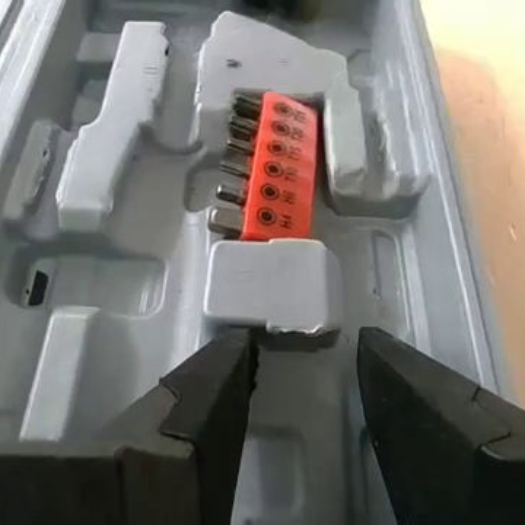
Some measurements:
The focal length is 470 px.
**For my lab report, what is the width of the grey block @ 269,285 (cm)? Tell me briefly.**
To grasp the grey block @ 269,285, the gripper must open about 3.2 cm.

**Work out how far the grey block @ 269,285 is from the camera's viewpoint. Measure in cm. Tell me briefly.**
The grey block @ 269,285 has a depth from the camera of 11.4 cm.

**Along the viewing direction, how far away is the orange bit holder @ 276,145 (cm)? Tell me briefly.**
From where the picture was taken, the orange bit holder @ 276,145 is about 13.1 cm away.

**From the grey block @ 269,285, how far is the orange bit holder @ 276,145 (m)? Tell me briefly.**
The distance of the grey block @ 269,285 from the orange bit holder @ 276,145 is about 0.042 m.

